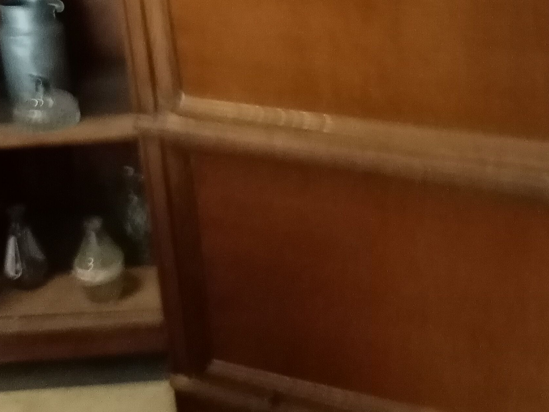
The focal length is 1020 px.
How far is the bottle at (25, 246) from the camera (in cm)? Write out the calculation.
Endpoints: (21, 204), (21, 288)
Actual size ≈ 17.3 cm
Size in the image = 288 - 204 = 84 px
Distance from the camera = focal length · actual size / size in the image = 1020 · 17.3 / 84 = 210.1 cm
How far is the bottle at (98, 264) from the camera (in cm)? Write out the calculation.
Endpoints: (100, 217), (94, 301)
Actual size ≈ 17.0 cm
Size in the image = √((100 - 94)² + (301 - 217)²) = 84 px
Distance from the camera = focal length · actual size / size in the image = 1020 · 17.0 / 84 = 206.4 cm
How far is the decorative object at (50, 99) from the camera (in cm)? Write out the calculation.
Endpoints: (12, 107), (79, 107)
Actual size ≈ 12.5 cm
Size in the image = 79 - 12 = 67 px
Distance from the camera = focal length · actual size / size in the image = 1020 · 12.5 / 67 = 190.3 cm
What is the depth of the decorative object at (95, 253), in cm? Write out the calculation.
Endpoints: (100, 217), (95, 301)
Actual size ≈ 17.1 cm
Size in the image = √((100 - 95)² + (301 - 217)²) = 84 px
Distance from the camera = focal length · actual size / size in the image = 1020 · 17.1 / 84 = 207.6 cm
